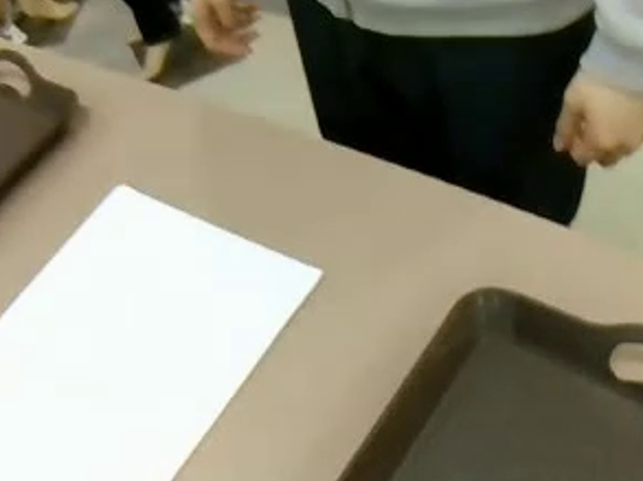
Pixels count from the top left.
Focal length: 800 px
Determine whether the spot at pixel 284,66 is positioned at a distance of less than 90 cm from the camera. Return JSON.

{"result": false}

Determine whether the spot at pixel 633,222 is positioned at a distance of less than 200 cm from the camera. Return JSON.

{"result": true}

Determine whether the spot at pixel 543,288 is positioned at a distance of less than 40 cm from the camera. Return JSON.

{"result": false}

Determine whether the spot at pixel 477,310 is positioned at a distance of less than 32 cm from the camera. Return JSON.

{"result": false}

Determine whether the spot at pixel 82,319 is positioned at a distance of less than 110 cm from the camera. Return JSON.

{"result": true}

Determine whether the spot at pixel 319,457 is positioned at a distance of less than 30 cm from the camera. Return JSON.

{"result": false}

